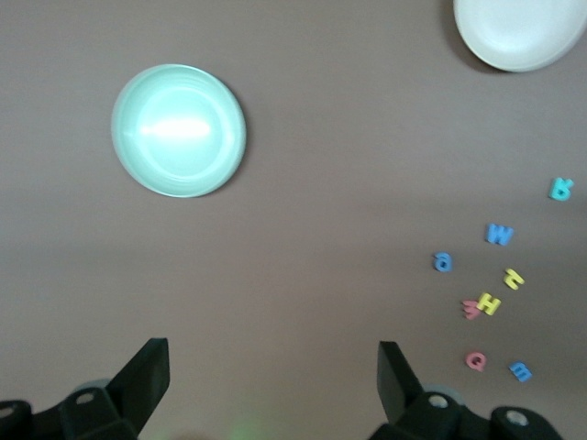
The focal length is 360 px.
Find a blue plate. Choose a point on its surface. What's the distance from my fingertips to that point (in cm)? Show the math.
Where the fingertips would meet: pixel (274, 358), depth ≈ 16.4 cm
Blue plate: pixel (178, 121), depth ≈ 56.0 cm
Forward = object depth - fingertip depth = 56.0 - 16.4 = 39.6 cm
Right of the fingertips ≈ -17.6 cm
Down from the fingertips ≈ -22.4 cm
Straight-line distance = √(forward² + right² + down²) = √(39.6² + (-17.6)² + (-22.4)²) = 48.8 cm
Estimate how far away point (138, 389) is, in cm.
12.2
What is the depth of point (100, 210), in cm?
59.4
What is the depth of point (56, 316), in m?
0.630
